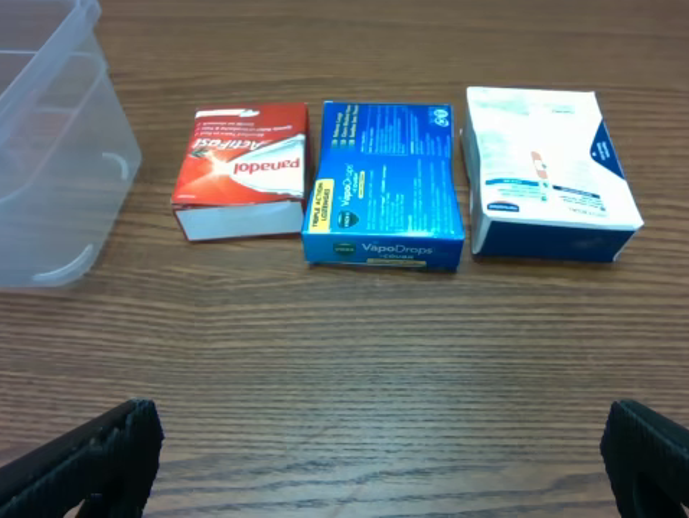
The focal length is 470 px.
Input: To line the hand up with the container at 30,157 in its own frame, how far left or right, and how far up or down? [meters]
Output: Left: 0.148 m, then up: 0.027 m.
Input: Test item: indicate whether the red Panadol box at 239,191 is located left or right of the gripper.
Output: Left.
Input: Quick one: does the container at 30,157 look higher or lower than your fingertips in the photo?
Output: Higher.
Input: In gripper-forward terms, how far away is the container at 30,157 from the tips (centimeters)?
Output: 12.4 cm.
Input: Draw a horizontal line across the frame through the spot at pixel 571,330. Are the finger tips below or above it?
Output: Below.
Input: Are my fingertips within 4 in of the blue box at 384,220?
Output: No.
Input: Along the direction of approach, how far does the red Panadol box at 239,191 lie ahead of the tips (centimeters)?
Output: 17.0 cm.
